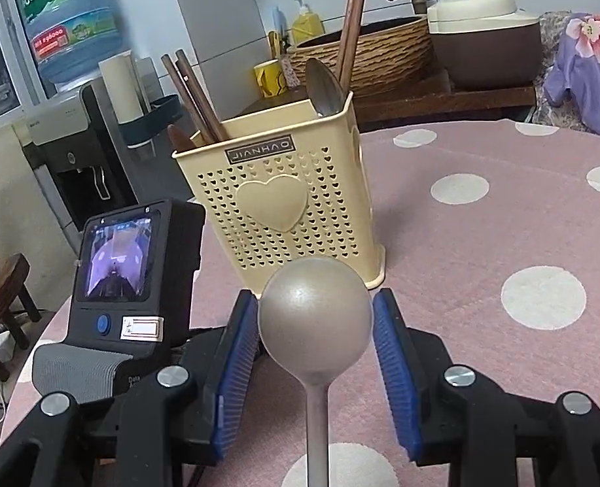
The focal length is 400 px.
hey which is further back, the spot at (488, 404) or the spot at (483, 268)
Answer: spot at (483, 268)
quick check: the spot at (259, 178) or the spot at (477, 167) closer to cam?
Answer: spot at (259, 178)
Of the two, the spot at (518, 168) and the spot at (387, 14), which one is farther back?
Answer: spot at (387, 14)
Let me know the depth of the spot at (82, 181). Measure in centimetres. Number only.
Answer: 105
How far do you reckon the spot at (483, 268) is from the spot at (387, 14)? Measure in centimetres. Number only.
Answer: 105
